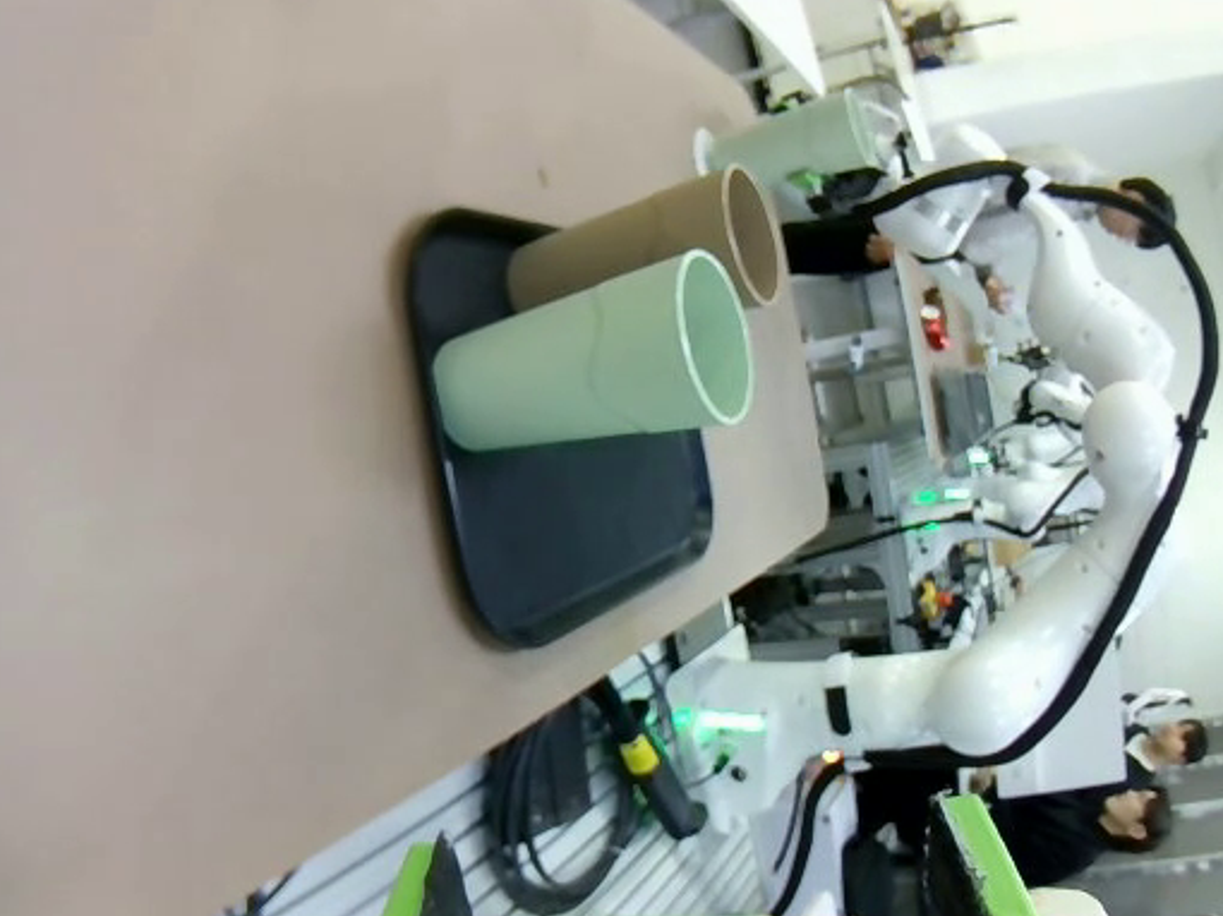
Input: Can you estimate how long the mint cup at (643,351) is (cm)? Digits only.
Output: 16.8
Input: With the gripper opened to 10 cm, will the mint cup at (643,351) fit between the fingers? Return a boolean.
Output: True
